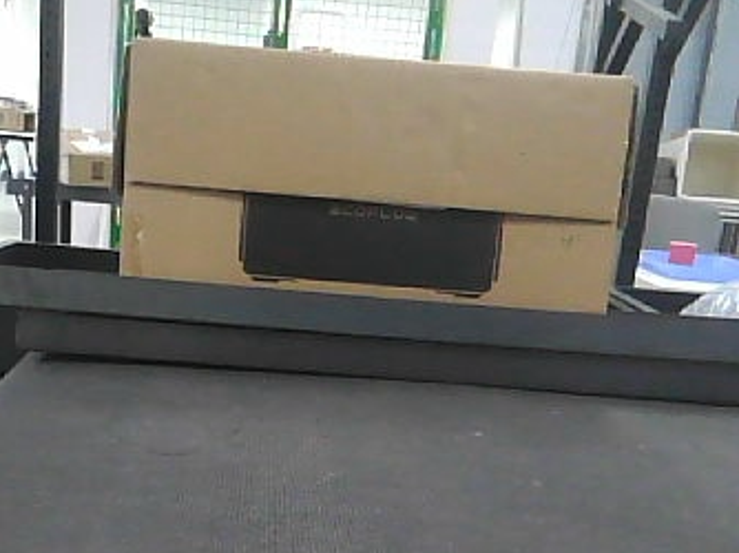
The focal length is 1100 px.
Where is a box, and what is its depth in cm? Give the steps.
Location: (337, 173)
Opposite edges: (121, 155), (619, 197)
Size in the image = sqrt((619 - 121)^2 + (197 - 155)^2) = 500 px
Actual size ≈ 48.4 cm
Depth = focal length * actual size / size in the image = 1100 * 48.4 / 500 = 106.5 cm
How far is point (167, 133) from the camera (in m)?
1.061
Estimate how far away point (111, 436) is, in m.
0.797
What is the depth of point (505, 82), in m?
1.042
